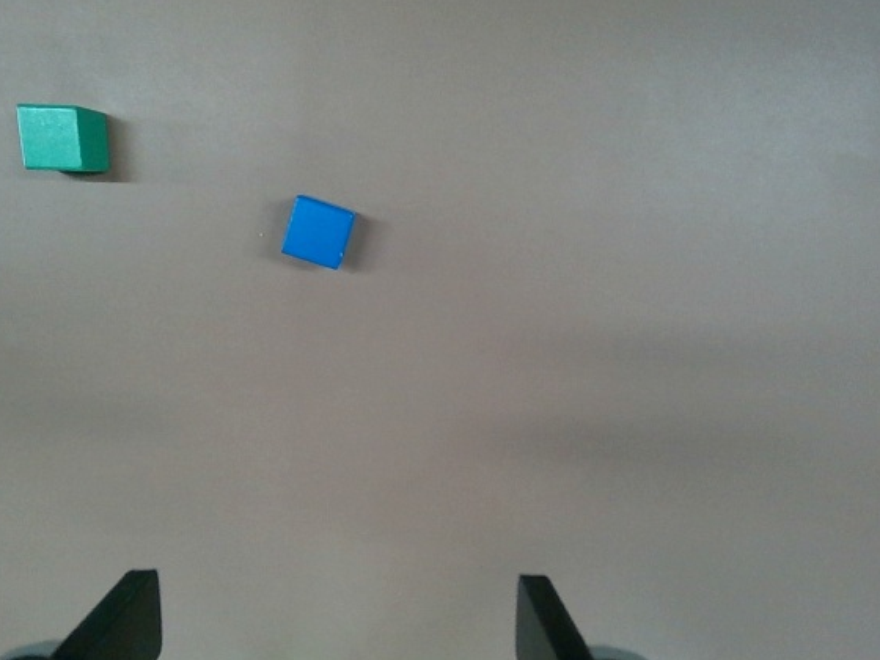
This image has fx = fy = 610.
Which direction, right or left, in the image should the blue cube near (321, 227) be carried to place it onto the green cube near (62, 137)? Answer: Left.
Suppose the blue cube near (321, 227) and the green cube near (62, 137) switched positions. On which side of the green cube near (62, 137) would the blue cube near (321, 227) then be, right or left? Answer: Left.
